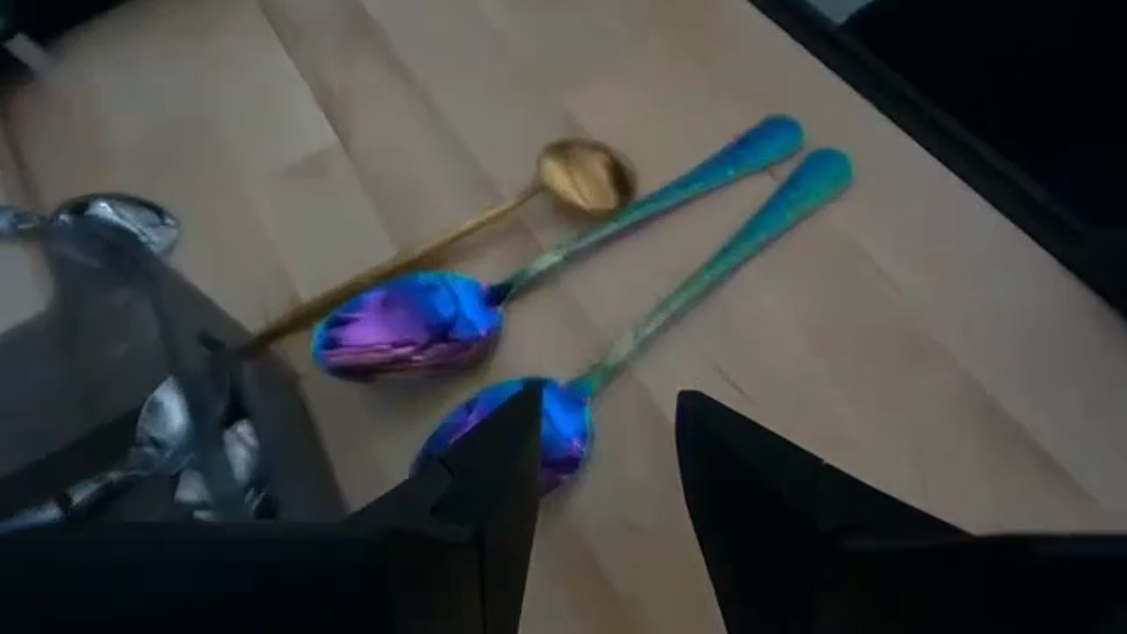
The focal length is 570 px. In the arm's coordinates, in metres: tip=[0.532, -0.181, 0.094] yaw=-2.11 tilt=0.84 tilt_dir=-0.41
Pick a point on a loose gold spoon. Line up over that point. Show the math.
Loose gold spoon: at (585, 176)
Where the gripper would land: (638, 502)
Error right in the picture ≈ -0.013 m
Error up in the picture ≈ 0.121 m
Picture right, in the arm's axes = (cos(yaw), sin(yaw)) = (cos(-2.11), sin(-2.11)) = (-0.513, -0.858)
Picture up, in the arm's axes = (-sin(yaw), cos(yaw)) = (0.858, -0.513)
Move = error right × picture right + error up × picture up = -0.013 × (-0.513, -0.858) + 0.121 × (0.858, -0.513) = (0.110, -0.051) m
New position = tip + move = (0.532, -0.181) + (0.110, -0.051) = (0.642, -0.232) m
Length of the move = √(0.110² + (-0.051)²) = 0.121 m
Lined up to begin with (within 0.02 m)? 0.121 ≥ 0.02, so no
